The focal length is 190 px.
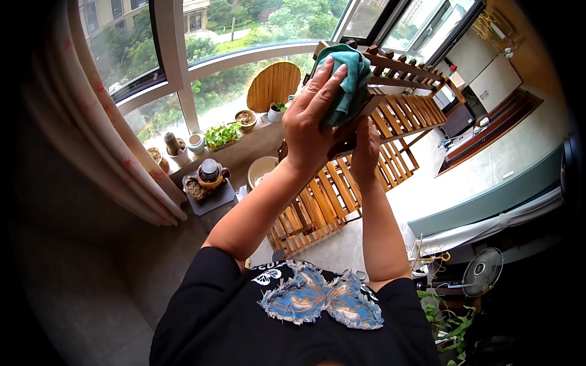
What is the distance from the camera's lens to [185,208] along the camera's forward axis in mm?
1283

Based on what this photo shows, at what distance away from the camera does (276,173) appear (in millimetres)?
297

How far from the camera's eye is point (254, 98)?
1.140 meters

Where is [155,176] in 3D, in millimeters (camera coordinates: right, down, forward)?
(-770, -25, 874)

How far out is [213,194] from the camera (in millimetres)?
1017

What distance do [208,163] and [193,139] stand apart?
306 millimetres

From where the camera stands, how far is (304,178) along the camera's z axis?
28.6 cm

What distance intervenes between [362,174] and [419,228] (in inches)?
82.23

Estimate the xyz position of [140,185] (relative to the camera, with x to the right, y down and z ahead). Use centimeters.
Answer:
(-74.9, 2.2, 72.2)

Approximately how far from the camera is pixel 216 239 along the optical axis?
307 millimetres

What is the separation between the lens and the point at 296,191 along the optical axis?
291 mm

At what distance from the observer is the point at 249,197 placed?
0.307 meters

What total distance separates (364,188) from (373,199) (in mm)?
26

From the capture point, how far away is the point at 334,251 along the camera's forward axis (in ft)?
4.971

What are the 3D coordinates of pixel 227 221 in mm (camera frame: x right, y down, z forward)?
(-109, 70, 309)
